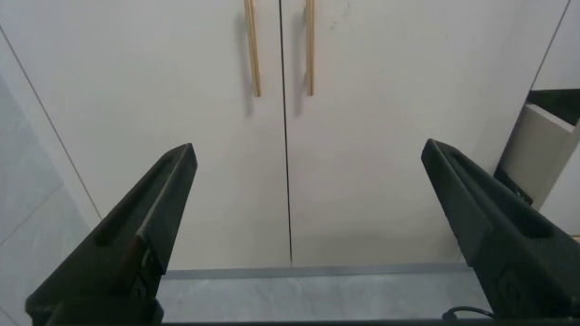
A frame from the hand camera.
(1) please estimate depth for the cabinet doors at (373, 162)
Measure in meters. Leave out the unit.
Solution: 0.559
(2) Ranking point (452, 296) and point (73, 104) by distance from the camera, which comes out farther?
Solution: point (452, 296)
(3) What depth would a depth sensor at the camera report for point (236, 295) (meters)? Leave out the unit.
Solution: 0.789
(4) Between point (108, 192) and point (576, 70), which is further from where the shot was taken?
Solution: point (108, 192)
(5) What is the distance between the camera and point (310, 172) (meters)? Leave out the unit.
Solution: 0.568
